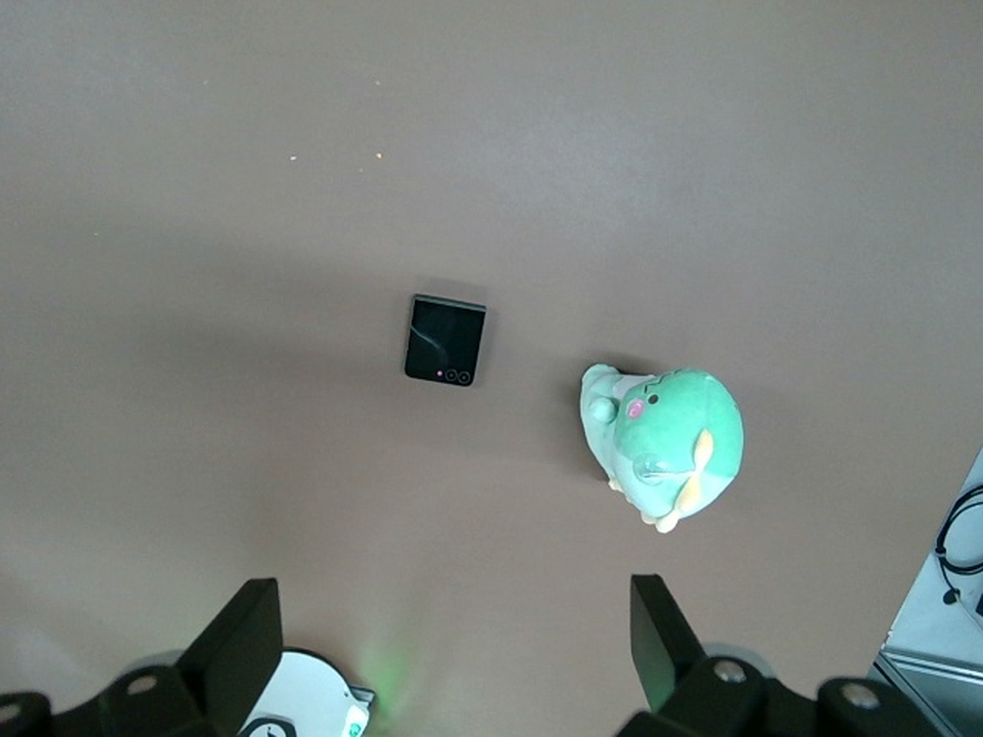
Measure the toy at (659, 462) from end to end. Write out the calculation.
True size ≈ 12.7 cm
Endpoints: (656, 528), (664, 373)
Apparent size = √((664 - 656)² + (528 - 373)²) = 155 px
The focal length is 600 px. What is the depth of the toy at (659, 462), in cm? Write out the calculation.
Depth = focal length × true size / apparent size = 600 × 12.7 / 155 = 49.2 cm
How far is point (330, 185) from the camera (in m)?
0.560
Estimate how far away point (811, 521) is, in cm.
66.4
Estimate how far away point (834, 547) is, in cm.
67.3
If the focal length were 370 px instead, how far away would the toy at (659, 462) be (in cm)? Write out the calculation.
Depth = focal length × true size / apparent size = 370 × 12.7 / 155 = 30.3 cm
